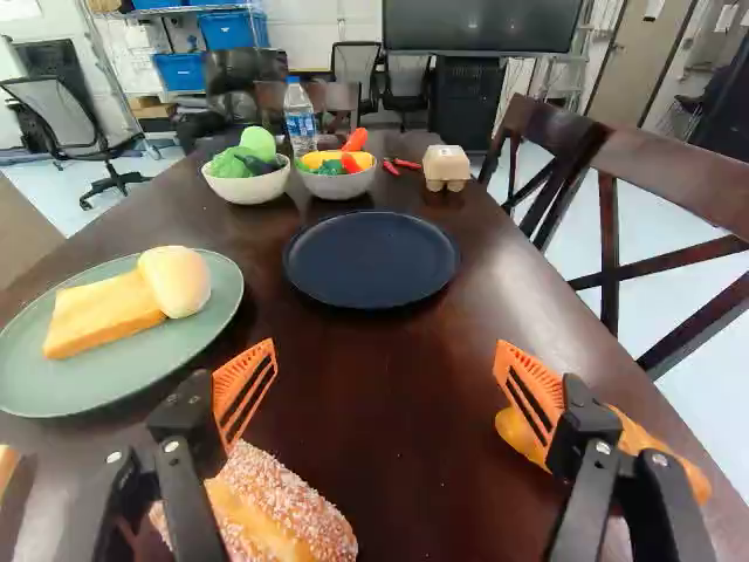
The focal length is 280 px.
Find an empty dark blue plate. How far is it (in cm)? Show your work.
Position in the image: (372, 260)
Edge pixels: (283, 260), (459, 260)
Span in pixels = 459 - 283 = 176 px
Physical span ≈ 24.6 cm
Depth = focal length · physical span / span in pixels = 280 · 24.6 / 176 = 39.1 cm
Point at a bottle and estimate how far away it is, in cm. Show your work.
Position in the image: (301, 118)
Edge pixels: (286, 121), (314, 116)
Span in pixels = √((314 - 286)² + (121 - 116)²) = 28 px
Physical span ≈ 6.1 cm
Depth = focal length · physical span / span in pixels = 280 · 6.1 / 28 = 61.0 cm
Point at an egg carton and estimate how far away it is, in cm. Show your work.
Position in the image: (447, 166)
Edge pixels: (423, 168), (471, 168)
Span in pixels = 471 - 423 = 48 px
Physical span ≈ 10.1 cm
Depth = focal length · physical span / span in pixels = 280 · 10.1 / 48 = 58.9 cm
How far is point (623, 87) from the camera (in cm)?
347.0
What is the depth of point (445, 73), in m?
2.534
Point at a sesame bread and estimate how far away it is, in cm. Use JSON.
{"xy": [288, 509], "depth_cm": 14.9}
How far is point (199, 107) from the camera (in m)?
2.842
